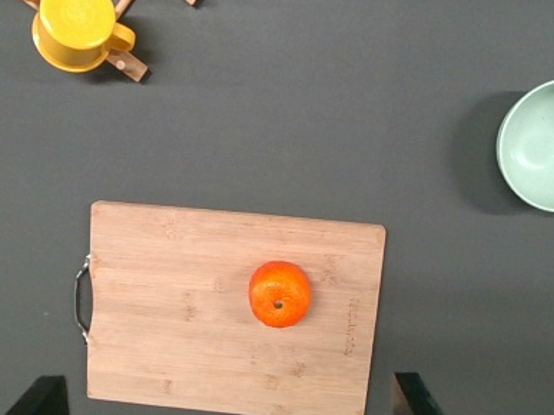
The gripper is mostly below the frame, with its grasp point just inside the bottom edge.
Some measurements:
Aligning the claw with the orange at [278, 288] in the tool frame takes 2 centimeters to the right and 6 centimeters down.
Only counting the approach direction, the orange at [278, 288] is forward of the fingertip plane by 41 centimeters.
